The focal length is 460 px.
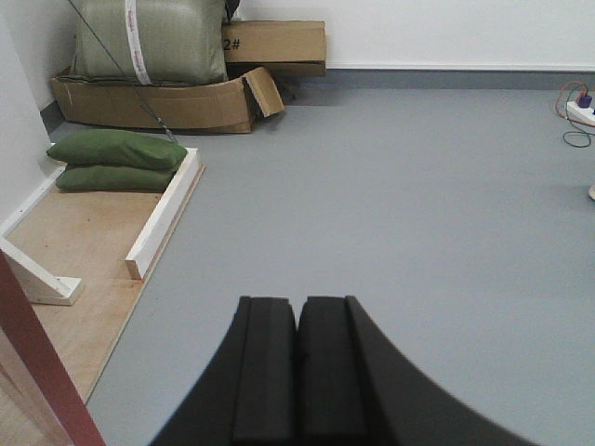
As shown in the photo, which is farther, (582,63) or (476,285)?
(582,63)

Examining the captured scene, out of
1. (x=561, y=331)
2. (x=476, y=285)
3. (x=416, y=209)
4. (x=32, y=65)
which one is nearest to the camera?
(x=561, y=331)

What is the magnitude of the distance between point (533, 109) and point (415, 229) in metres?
1.21

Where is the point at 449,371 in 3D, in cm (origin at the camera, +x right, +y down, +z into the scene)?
(37.3, 40.0, 112.6)

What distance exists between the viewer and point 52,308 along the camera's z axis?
1.31 metres

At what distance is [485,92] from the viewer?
2.48 m

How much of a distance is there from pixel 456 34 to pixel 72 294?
2114mm

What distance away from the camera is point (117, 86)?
204.4cm

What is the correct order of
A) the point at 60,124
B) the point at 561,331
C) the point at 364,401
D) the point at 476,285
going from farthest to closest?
the point at 60,124, the point at 476,285, the point at 561,331, the point at 364,401

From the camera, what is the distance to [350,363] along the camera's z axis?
11.3 centimetres

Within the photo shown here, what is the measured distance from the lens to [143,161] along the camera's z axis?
1.69 m

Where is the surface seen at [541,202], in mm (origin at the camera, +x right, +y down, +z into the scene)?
(889, -20, 1676)

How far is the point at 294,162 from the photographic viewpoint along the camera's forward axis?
6.412ft

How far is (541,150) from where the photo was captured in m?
1.97

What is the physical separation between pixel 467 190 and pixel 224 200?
91.9 cm

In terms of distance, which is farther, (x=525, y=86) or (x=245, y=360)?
(x=525, y=86)

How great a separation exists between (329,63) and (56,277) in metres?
1.78

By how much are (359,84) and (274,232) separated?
1.33 meters

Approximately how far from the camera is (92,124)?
2.28 metres

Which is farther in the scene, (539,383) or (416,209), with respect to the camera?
(416,209)

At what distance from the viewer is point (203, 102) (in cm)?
203.9

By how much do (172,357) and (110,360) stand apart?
157 mm

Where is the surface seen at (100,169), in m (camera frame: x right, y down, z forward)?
(-0.734, -0.143, 1.735)
